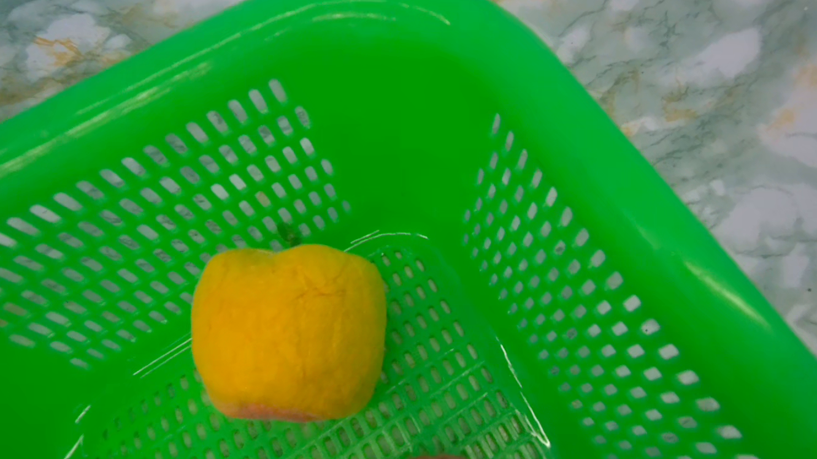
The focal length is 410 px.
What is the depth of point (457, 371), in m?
0.178
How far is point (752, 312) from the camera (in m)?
0.091
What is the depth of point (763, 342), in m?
0.089
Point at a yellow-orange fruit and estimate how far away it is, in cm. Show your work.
Position in the image: (287, 311)
Edges: (192, 333), (384, 333)
Size in the image = 384 - 192 = 192 px
True size: about 6.2 cm
Distance = focal length * true size / size in the image = 410 * 6.2 / 192 = 13.2 cm
